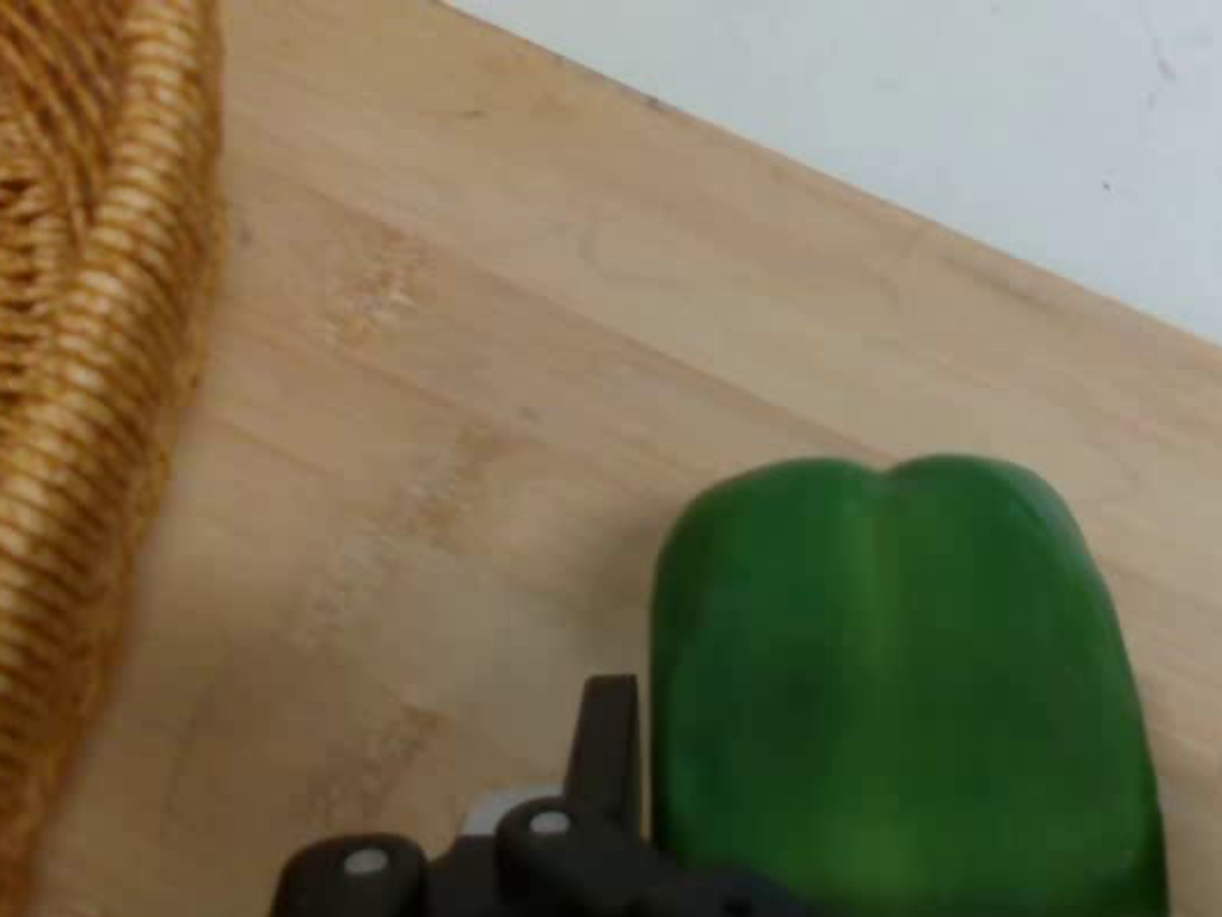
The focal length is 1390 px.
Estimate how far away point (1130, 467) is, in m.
0.24
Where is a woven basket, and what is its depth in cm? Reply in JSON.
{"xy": [82, 416], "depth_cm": 15.6}
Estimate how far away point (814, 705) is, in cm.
17.0
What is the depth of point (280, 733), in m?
0.22
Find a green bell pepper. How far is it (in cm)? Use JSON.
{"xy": [899, 691], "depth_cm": 17.1}
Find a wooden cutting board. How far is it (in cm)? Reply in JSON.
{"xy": [437, 465], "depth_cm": 23.5}
